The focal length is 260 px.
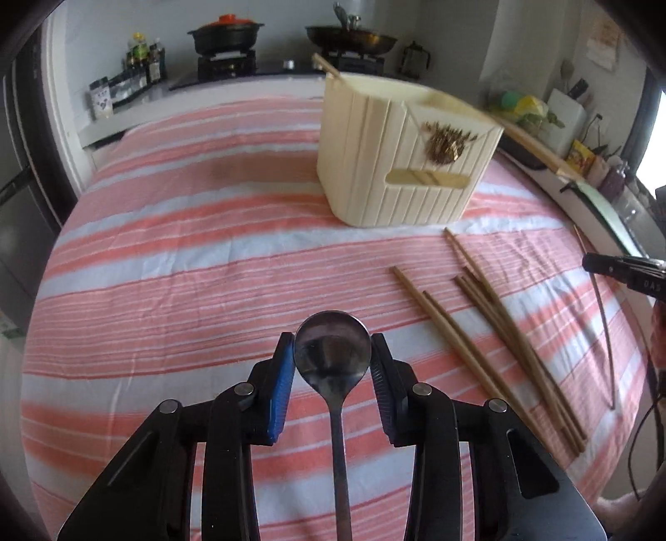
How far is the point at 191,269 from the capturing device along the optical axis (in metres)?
0.19

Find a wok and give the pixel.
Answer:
[353,40]

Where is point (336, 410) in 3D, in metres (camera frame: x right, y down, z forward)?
(0.003, 0.056, 0.096)

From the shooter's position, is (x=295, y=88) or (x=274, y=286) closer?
(x=274, y=286)

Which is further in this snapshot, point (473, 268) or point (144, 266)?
point (473, 268)

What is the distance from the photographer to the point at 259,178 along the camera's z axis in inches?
10.56

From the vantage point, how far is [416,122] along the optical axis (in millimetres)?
157

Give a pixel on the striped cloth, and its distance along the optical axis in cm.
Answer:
[187,258], 19.1 cm

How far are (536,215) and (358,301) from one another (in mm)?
374

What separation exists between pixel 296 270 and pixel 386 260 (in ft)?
0.25

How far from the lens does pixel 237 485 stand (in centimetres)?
3.9

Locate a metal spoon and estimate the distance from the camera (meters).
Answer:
[333, 351], 0.103 meters

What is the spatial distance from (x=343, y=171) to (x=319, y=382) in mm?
169

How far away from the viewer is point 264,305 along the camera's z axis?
17.6 cm

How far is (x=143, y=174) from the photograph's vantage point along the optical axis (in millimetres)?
263

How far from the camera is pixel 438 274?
0.701 ft

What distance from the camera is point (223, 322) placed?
16.4cm

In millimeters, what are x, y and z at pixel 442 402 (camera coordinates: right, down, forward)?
(34, 39, 66)

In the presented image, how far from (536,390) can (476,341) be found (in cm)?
7.9
